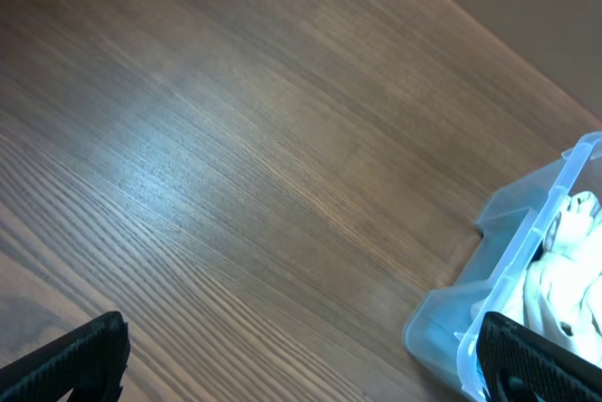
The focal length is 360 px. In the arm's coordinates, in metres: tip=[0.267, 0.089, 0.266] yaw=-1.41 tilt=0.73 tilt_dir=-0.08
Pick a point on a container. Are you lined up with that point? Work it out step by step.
Container: pixel (599, 166)
Going straight down, the gripper lands at: (245, 304)
Error right in the image ≈ 0.329 m
Error up in the image ≈ 0.132 m
Image right, in the arm's axes = (cos(yaw), sin(yaw)) = (cos(-1.41), sin(-1.41)) = (0.160, -0.987)
Image up, in the arm's axes = (-sin(yaw), cos(yaw)) = (0.987, 0.160)
Move = error right × image right + error up × image up = 0.329 × (0.160, -0.987) + 0.132 × (0.987, 0.160) = (0.183, -0.304) m
Target = tip + move = (0.267, 0.089) + (0.183, -0.304) = (0.450, -0.215) m
Length of the move = √(0.183² + (-0.304)²) = 0.355 m
Lined up (within 0.02 m)? 0.355 ≥ 0.02, so no
